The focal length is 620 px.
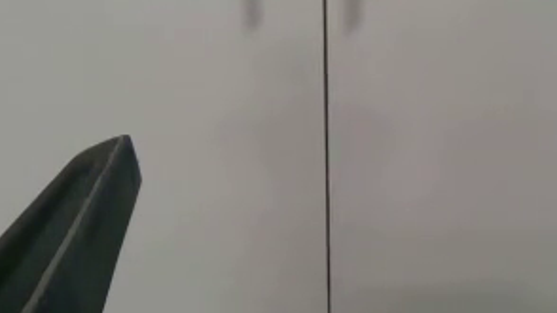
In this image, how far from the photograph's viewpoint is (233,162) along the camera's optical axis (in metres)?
0.603

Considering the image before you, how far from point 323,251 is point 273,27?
0.261 metres

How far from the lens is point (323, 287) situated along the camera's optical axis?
697mm

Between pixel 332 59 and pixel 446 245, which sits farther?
pixel 446 245

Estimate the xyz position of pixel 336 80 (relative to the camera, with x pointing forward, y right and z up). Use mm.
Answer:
(540, 51, 65)

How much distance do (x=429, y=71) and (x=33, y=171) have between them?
0.397 m

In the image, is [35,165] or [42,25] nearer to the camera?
[42,25]

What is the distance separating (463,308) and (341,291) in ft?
0.472

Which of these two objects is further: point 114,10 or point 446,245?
point 446,245

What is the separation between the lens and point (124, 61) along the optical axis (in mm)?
550

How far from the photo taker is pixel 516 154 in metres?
0.564

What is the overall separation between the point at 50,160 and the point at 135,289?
0.190m

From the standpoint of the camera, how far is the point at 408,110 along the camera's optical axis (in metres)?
0.549

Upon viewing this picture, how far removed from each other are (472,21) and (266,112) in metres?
0.196

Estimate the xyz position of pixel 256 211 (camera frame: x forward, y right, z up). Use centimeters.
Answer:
(63.7, -2.2, -5.8)

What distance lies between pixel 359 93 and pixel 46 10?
0.891ft

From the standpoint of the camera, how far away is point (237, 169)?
1.992ft

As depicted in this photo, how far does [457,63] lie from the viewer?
51.6cm

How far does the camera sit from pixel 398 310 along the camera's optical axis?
27.99 inches

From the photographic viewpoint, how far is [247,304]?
72.6 cm

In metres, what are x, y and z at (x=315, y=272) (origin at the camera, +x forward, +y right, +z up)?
(0.683, 0.041, -0.130)
